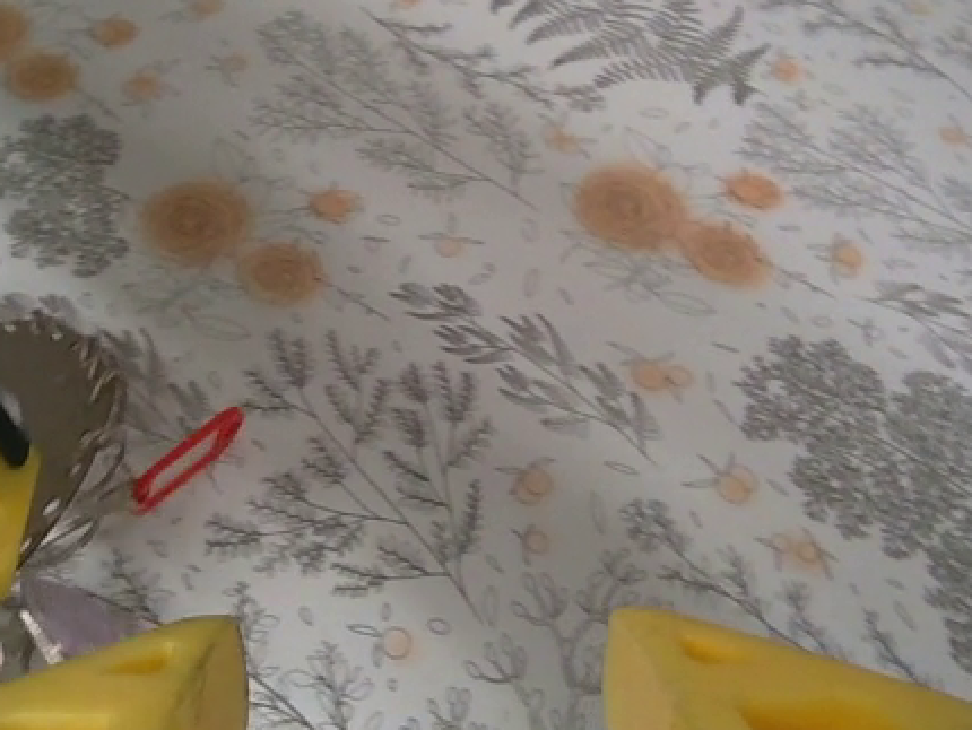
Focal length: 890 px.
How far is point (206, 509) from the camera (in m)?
0.280
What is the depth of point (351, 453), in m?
0.294
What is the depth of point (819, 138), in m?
0.389
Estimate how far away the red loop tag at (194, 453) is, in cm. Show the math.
Physical size ≈ 4.3 cm
Opposite edges: (134, 500), (243, 416)
Size in pixels = sqrt((243 - 134)^2 + (500 - 416)^2) = 138 px
Depth = focal length * physical size / size in pixels = 890 * 4.3 / 138 = 27.7 cm
